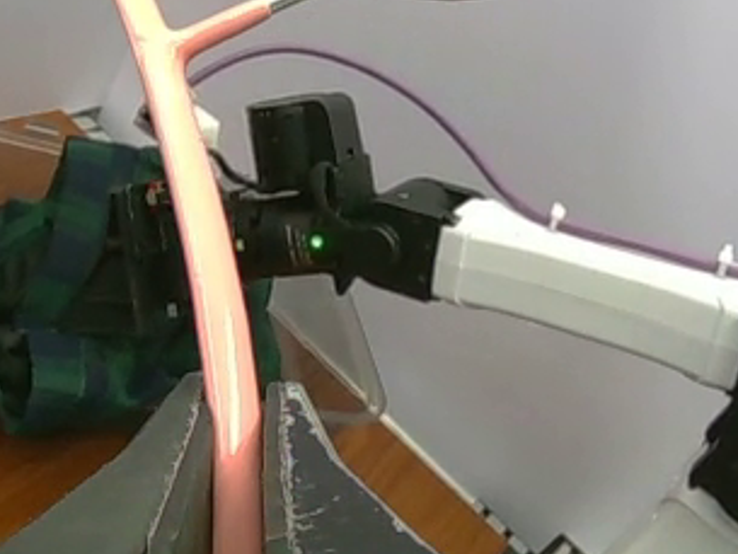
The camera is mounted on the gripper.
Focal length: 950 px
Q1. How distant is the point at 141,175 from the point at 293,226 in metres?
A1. Looks like 0.140 meters.

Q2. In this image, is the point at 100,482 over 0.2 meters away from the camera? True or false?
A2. False.

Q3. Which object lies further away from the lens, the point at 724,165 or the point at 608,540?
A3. the point at 608,540

